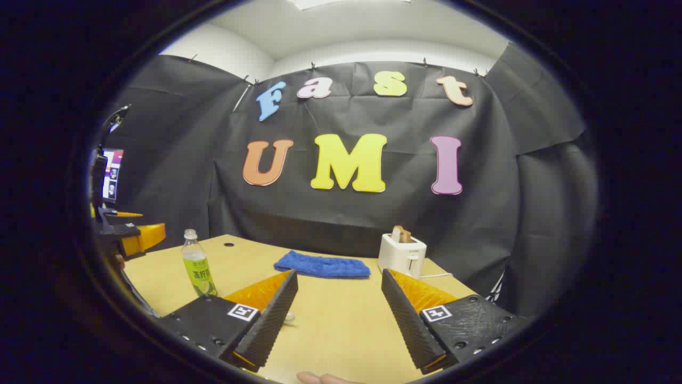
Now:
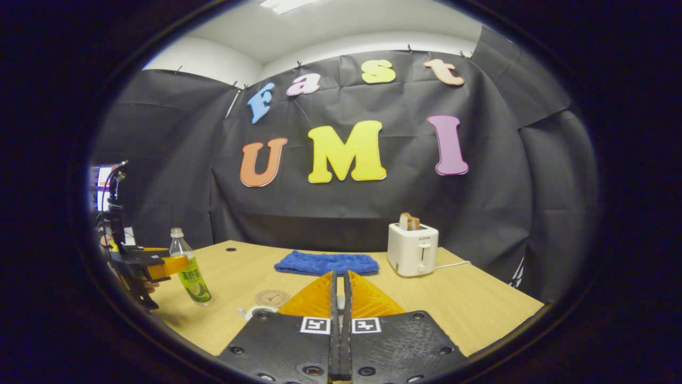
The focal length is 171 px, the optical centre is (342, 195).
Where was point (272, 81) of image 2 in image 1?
[284, 80]
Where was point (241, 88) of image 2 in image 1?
[251, 82]
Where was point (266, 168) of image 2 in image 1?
[269, 168]
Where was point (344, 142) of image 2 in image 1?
[349, 152]
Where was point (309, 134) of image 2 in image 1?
[315, 140]
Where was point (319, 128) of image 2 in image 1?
[326, 135]
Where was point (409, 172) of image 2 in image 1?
[407, 187]
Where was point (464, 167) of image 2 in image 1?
[458, 188]
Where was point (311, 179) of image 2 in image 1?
[313, 184]
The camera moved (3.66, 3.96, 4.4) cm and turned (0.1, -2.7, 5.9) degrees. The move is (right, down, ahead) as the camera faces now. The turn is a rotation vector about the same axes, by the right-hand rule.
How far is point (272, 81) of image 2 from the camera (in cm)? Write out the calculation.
In image 1: (284, 80)
Lens distortion: too large to triangulate
Depth by eye ~ 95.3 cm
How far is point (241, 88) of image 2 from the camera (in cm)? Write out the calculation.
In image 1: (251, 82)
Lens distortion: too large to triangulate
Depth by eye ~ 105.2 cm
